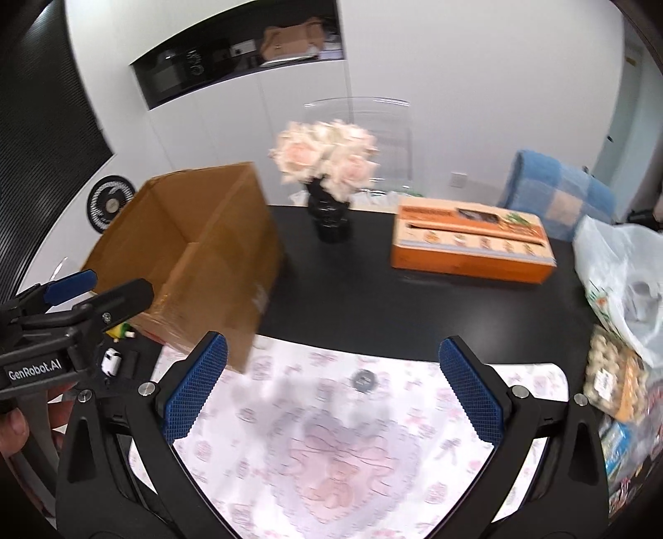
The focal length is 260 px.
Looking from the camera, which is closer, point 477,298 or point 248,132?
point 477,298

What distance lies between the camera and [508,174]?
1075 mm

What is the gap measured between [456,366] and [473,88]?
47.56 inches

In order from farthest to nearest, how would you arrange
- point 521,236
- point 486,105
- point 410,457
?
point 486,105 → point 521,236 → point 410,457

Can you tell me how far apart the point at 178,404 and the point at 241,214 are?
1.034ft

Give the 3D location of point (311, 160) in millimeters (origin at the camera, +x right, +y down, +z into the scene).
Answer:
(-32, -156, 368)

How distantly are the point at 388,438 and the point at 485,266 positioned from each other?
13.38 inches

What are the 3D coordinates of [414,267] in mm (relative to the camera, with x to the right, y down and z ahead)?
(155, 10, 468)

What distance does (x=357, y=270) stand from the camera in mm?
490

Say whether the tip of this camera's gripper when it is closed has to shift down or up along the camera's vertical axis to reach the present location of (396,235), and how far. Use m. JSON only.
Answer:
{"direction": "up", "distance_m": 0.084}

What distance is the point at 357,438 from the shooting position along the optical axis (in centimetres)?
30.9

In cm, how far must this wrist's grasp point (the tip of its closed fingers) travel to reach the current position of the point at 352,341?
29.4

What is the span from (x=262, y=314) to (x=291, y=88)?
1060mm

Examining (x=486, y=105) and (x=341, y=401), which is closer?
(x=341, y=401)

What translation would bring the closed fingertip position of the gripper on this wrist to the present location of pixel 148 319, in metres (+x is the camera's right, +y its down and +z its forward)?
(-0.208, 0.028, 0.099)

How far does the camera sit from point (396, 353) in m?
0.38

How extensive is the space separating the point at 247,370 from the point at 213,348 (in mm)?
345

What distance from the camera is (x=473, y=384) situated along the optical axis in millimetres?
79

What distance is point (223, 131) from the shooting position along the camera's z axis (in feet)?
4.00

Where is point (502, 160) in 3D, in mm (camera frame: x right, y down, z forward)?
(876, -525, 1031)

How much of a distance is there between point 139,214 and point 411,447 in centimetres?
66.0

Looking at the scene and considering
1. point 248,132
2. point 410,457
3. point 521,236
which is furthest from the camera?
point 248,132

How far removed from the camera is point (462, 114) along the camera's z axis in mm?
916

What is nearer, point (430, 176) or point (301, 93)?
point (301, 93)

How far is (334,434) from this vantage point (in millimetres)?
316

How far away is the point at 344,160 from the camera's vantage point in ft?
1.18

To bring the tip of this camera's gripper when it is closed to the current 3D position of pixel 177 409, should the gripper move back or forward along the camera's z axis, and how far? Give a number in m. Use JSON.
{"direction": "back", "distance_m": 0.064}
